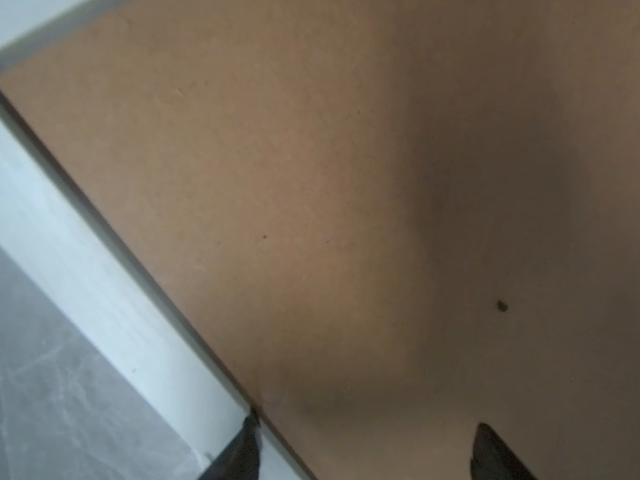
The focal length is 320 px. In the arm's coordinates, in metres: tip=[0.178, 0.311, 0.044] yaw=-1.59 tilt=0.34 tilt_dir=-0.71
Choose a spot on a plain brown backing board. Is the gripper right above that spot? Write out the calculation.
Plain brown backing board: pixel (360, 162)
Spot straight below the gripper: (348, 401)
Error right in the picture: about 0.005 m
Error up in the picture: about 0.077 m
Picture right, in the arm's axes = (cos(yaw), sin(yaw)) = (cos(-1.59), sin(-1.59)) = (-0.019, -1.000)
Picture up, in the arm's axes = (-sin(yaw), cos(yaw)) = (1.000, -0.019)
Move = error right * picture right + error up * picture up = 0.005 * (-0.019, -1.000) + 0.077 * (1.000, -0.019) = (0.077, -0.006) m
New position = tip + move = (0.178, 0.311) + (0.077, -0.006) = (0.255, 0.305) m
Distance to move = sqrt(0.077^2 + (-0.006)^2) = 0.077 m
Lined up (within 0.02 m)? 0.077 >= 0.02, so no
